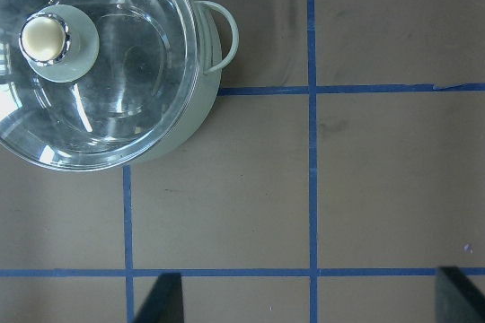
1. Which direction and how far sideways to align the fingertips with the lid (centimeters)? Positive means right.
-17.6
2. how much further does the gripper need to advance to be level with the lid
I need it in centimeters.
22.1
